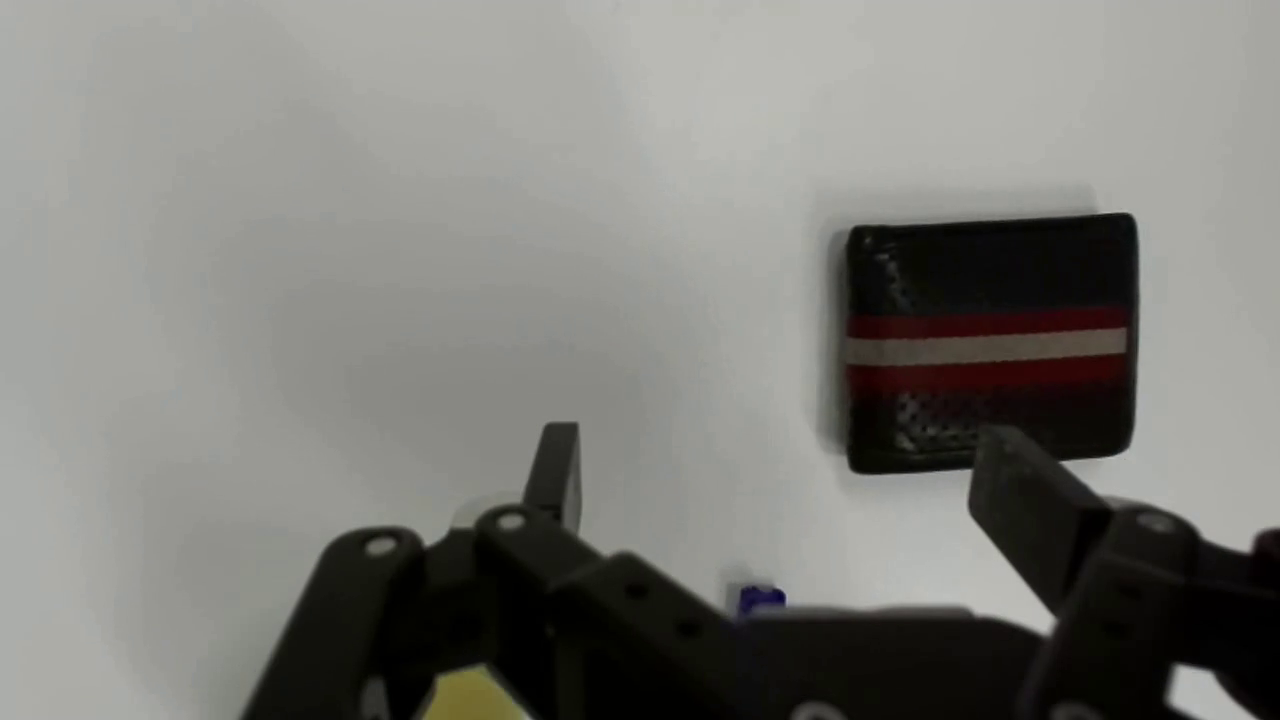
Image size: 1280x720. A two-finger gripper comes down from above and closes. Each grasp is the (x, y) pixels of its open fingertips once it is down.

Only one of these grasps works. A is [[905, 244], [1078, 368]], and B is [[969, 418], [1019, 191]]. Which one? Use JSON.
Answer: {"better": "B", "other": "too_narrow"}

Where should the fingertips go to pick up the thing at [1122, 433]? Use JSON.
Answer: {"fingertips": [[978, 428], [983, 197]]}

